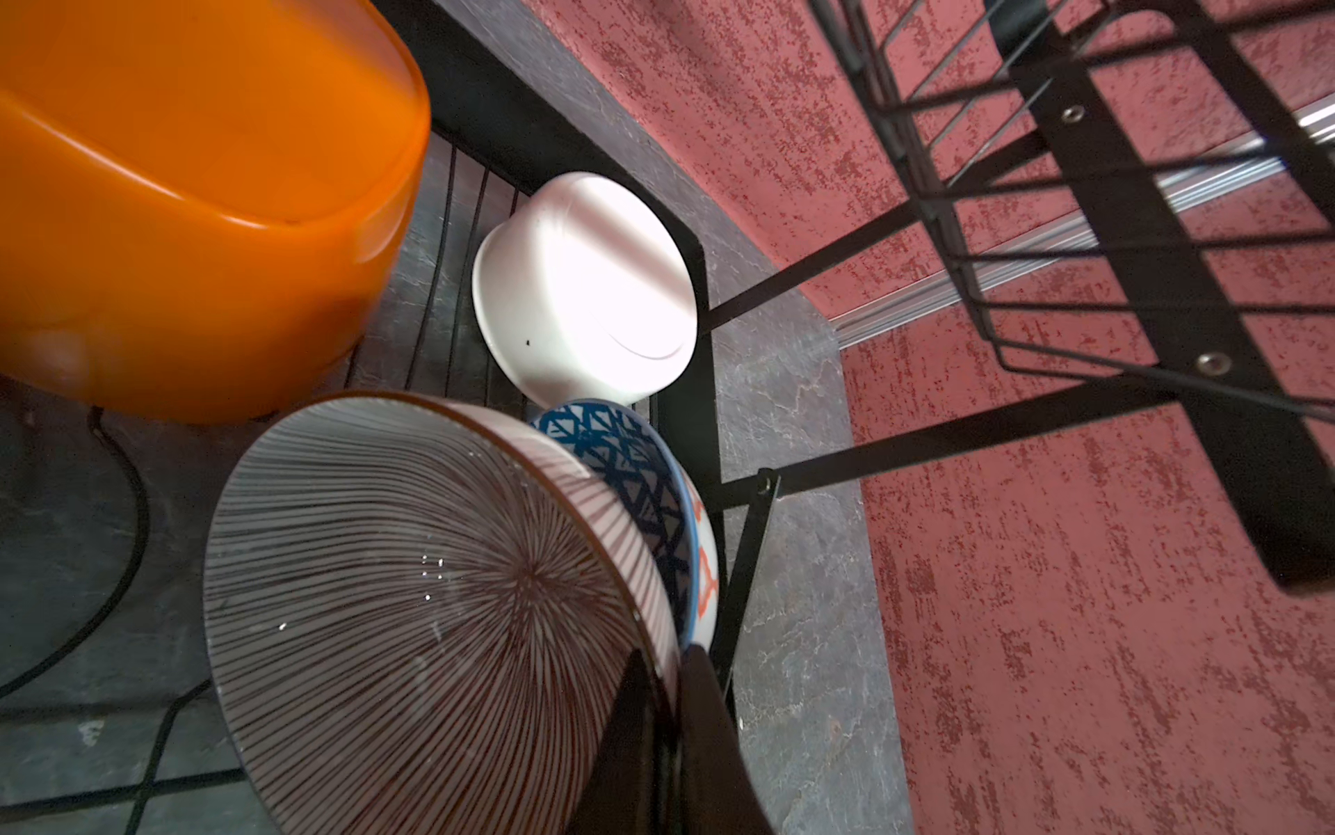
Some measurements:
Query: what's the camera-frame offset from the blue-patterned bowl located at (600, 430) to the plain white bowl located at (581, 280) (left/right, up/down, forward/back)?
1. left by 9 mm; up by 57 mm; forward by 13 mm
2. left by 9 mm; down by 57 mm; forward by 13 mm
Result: 1.
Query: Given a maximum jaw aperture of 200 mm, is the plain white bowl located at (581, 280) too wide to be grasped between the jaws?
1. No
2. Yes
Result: 1.
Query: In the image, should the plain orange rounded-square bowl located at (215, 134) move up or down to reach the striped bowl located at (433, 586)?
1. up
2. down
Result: 2.
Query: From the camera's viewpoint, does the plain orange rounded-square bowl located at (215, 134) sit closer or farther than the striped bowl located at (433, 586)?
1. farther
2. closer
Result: 2.
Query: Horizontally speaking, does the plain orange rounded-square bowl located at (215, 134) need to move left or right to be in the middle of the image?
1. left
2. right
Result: 2.
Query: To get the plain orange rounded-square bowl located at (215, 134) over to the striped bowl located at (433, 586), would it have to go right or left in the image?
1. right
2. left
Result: 1.
